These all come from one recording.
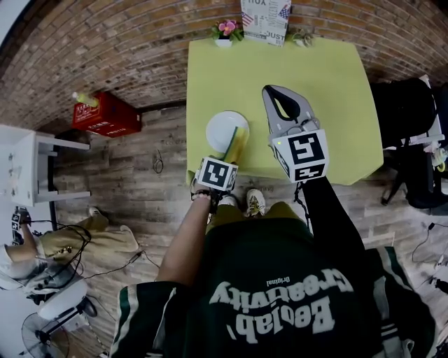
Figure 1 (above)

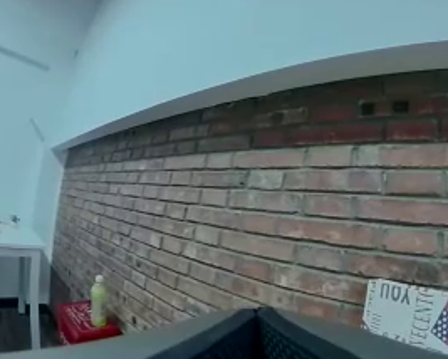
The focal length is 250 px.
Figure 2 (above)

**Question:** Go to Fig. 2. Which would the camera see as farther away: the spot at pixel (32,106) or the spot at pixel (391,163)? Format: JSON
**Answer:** {"answer": "spot at pixel (32,106)"}

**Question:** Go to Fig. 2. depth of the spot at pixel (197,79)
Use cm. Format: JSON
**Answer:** {"answer_cm": 72.0}

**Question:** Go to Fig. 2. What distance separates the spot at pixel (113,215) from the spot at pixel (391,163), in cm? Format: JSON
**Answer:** {"answer_cm": 117.5}

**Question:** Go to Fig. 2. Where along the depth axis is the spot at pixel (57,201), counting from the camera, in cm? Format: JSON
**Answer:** {"answer_cm": 200.1}

